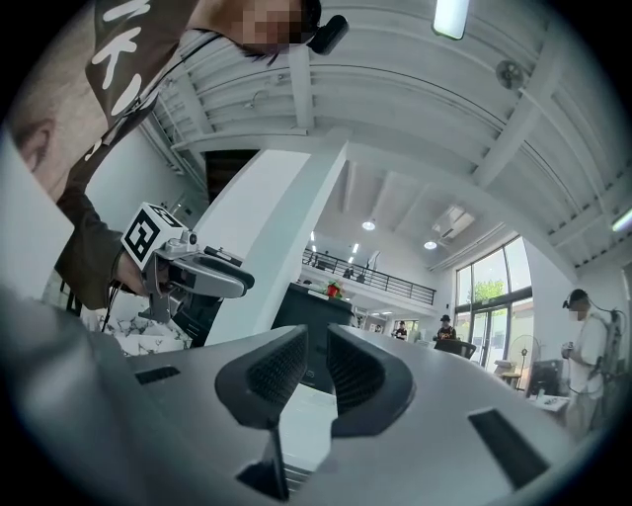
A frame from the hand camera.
the surface at x=406, y=218 → the surface at x=213, y=334 length (metres) = 7.1
the surface at x=374, y=215 compared to the surface at x=282, y=117, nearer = surface at x=282, y=117
far object the surface at x=345, y=236 vs the surface at x=367, y=288 = surface at x=345, y=236
measured depth of the surface at x=406, y=218 (metres) = 5.8
depth of the surface at x=213, y=334 (metres) = 0.6
sensor-to-surface at x=390, y=278 distance (metres) = 6.4
